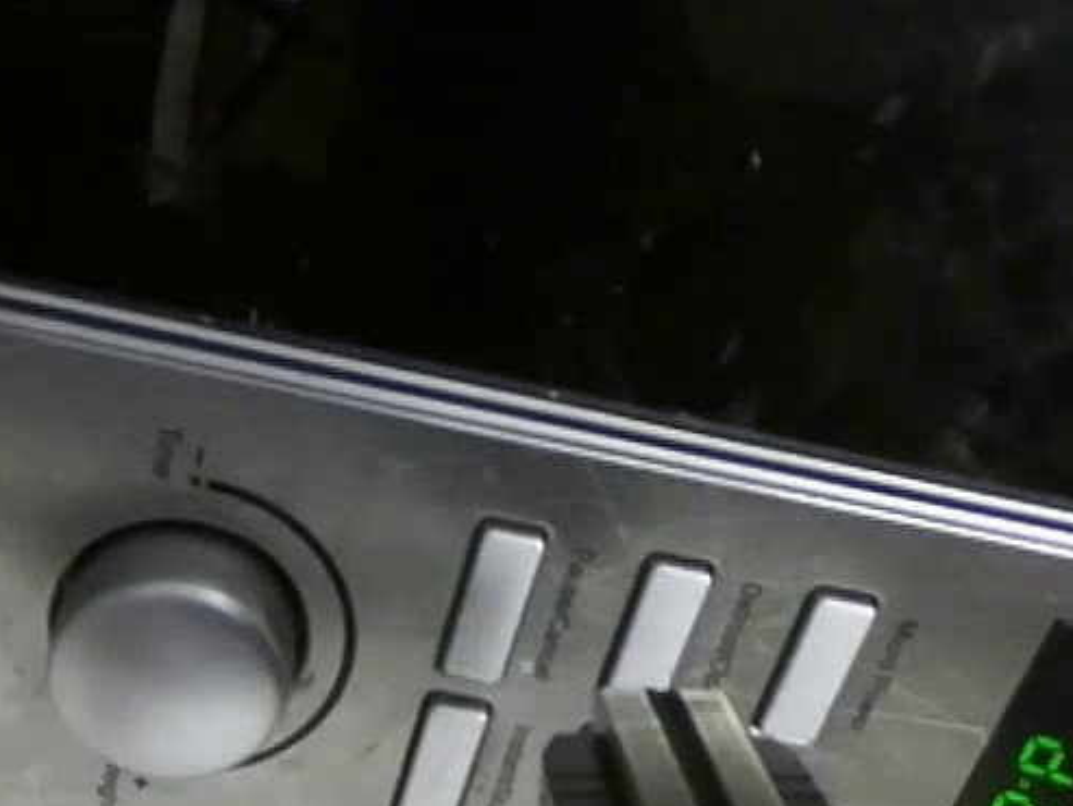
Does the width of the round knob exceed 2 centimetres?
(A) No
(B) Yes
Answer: (B) Yes
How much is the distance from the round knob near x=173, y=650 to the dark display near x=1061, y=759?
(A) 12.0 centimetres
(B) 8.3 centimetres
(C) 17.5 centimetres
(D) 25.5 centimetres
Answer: (A) 12.0 centimetres
